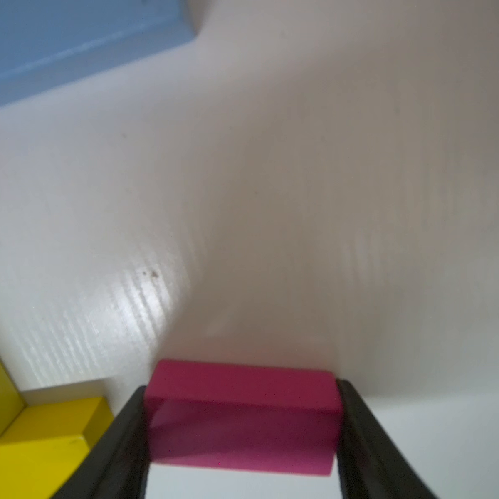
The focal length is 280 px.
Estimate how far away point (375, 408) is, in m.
0.102
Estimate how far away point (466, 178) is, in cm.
7.8
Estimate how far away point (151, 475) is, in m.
0.113
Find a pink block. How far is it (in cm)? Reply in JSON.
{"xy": [230, 416], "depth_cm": 8.4}
